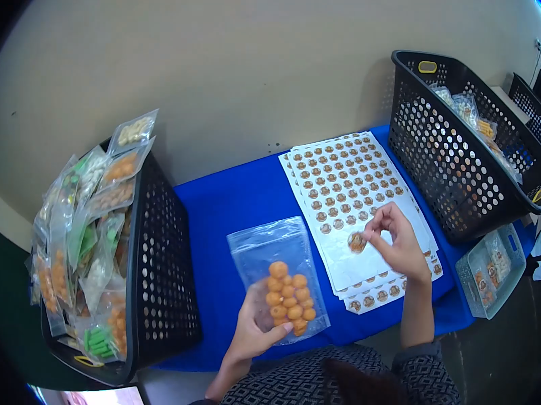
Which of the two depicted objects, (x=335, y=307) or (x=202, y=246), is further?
(x=202, y=246)

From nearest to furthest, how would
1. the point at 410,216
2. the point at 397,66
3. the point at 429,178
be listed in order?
the point at 397,66
the point at 429,178
the point at 410,216

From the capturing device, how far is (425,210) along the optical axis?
1.657ft

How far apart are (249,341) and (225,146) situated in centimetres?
56.8

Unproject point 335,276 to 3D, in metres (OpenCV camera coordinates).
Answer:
(0.164, 0.191, 0.489)

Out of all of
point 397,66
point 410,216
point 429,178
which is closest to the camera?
point 397,66

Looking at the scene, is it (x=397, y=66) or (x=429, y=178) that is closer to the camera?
(x=397, y=66)

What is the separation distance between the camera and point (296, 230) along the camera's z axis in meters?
0.261

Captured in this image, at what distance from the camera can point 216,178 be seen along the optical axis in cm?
71.7

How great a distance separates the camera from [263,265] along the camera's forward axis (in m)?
0.244

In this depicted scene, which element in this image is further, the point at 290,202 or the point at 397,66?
the point at 290,202

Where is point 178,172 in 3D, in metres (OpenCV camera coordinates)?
(-0.322, -0.102, 0.671)

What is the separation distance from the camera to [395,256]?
22.4 cm

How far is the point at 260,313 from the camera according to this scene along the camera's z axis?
243 millimetres

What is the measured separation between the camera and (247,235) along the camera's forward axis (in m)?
0.254

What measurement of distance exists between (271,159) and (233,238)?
0.502 meters

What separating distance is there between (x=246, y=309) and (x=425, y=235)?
0.538 m

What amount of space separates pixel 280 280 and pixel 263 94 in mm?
478

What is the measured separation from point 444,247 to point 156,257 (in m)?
0.727

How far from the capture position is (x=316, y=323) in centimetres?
24.7

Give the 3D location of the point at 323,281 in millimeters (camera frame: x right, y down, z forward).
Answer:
(132, 203, 489)

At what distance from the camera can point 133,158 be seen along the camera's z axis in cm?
34.0

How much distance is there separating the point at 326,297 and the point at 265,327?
281mm
